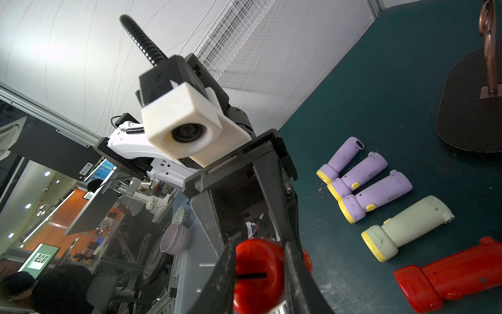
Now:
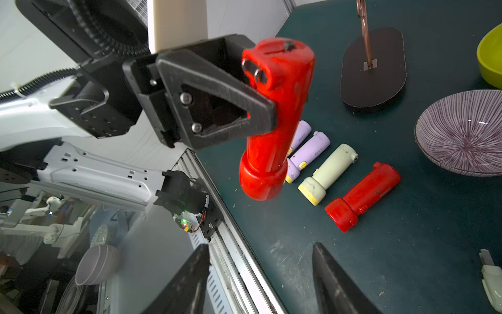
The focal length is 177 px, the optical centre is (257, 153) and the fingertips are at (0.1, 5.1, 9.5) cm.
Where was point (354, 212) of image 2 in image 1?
[439, 294]
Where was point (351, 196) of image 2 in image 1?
[437, 271]
